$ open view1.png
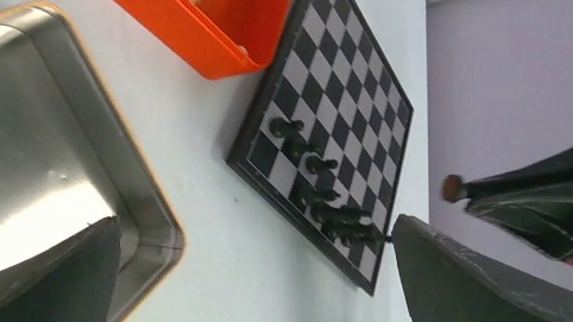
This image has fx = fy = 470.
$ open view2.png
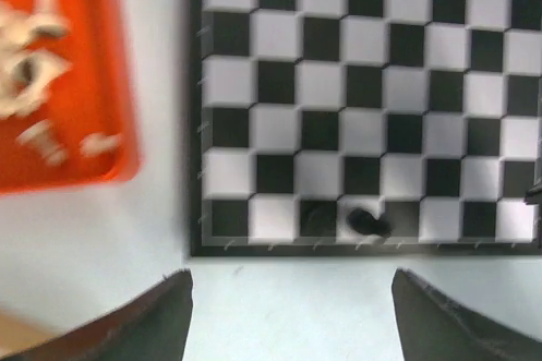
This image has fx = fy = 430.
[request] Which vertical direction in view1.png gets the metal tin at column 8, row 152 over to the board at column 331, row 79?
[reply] up
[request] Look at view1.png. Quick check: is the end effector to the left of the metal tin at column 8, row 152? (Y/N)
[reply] N
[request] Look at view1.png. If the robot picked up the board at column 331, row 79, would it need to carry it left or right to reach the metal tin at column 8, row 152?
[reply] left
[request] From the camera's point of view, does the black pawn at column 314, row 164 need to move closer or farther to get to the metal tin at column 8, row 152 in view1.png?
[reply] closer
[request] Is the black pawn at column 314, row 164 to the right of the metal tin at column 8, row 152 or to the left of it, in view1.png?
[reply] right
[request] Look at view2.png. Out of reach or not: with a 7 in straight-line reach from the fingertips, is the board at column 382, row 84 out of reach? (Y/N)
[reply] Y
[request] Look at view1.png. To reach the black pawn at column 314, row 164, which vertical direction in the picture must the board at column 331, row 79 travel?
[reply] down
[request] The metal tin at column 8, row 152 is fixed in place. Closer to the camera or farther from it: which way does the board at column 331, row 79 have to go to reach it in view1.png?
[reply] closer
